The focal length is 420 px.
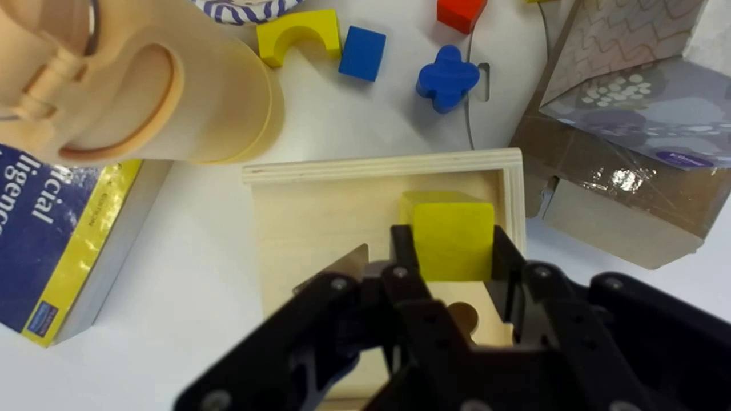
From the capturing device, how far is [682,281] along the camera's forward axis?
344 mm

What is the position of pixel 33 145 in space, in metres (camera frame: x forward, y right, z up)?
(0.133, -0.107, 0.020)

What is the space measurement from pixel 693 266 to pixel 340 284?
0.35m

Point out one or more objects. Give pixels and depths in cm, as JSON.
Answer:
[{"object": "book cover", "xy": [49, 240], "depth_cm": 30.6}, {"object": "box", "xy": [308, 217], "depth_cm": 21.2}, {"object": "yellow block", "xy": [453, 242], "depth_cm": 15.3}]

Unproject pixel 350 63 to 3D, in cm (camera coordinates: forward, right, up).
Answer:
(32.0, -1.4, 10.9)

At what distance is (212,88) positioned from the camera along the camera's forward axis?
0.634 ft

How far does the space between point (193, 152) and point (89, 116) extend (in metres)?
0.09

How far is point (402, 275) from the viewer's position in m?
0.12

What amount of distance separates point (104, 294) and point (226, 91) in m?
0.24

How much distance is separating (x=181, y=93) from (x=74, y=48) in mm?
42

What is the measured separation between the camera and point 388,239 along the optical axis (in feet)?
0.70

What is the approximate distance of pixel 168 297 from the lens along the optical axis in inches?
13.89

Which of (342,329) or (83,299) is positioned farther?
(83,299)

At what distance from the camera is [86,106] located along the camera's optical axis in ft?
0.43

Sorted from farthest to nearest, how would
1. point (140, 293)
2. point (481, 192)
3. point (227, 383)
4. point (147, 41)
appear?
point (140, 293), point (481, 192), point (147, 41), point (227, 383)

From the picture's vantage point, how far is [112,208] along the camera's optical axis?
11.89 inches

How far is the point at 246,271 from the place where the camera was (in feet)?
1.15

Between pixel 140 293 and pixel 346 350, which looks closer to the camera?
pixel 346 350
